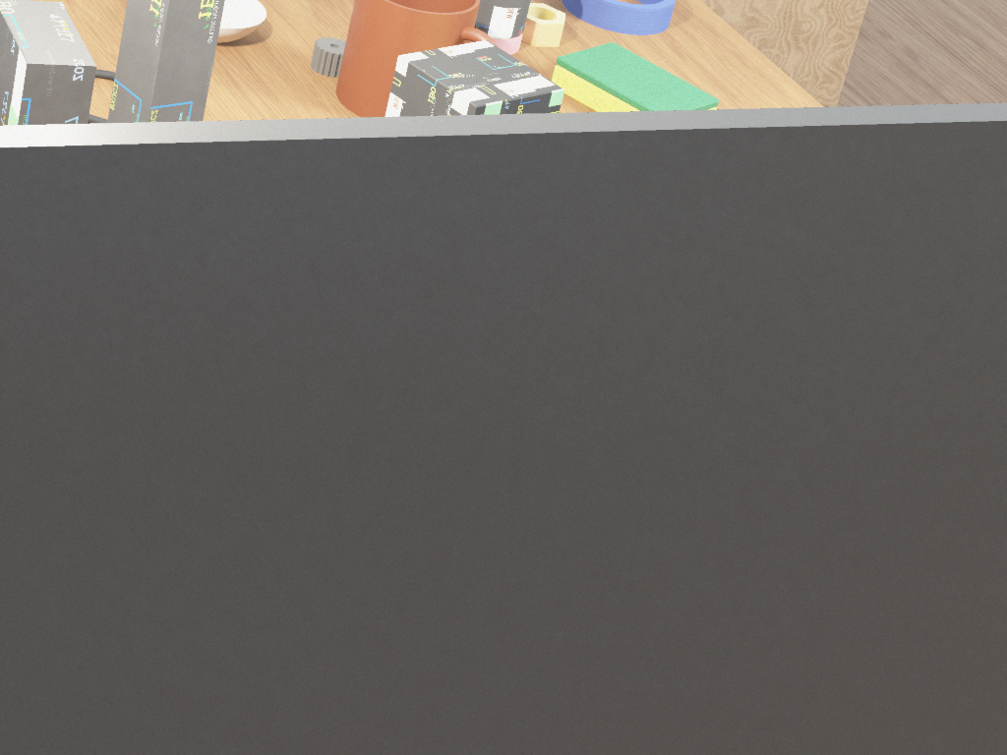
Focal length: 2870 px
Camera-to-nut at [543, 26] range?
a. 29.3 ft
b. 7.5 ft
c. 14.8 ft
d. 57.7 ft
Answer:
b.
So how far away from us is the spot at [515, 7] in this picture?
a. 7.4 ft
b. 15.0 ft
Answer:
a.
Not the pixel distance, the real one: how far is the nut at [543, 26] from the gear at [327, 56]?
a. 0.7 ft
b. 0.4 ft
Answer:
a.
which is deeper the sponge at [624, 83] or the spot at [863, 551]
a. the sponge at [624, 83]
b. the spot at [863, 551]
Answer:
a.
What's the camera depth reading for the gear at [327, 56]?
a. 10.8 ft
b. 7.1 ft
Answer:
b.
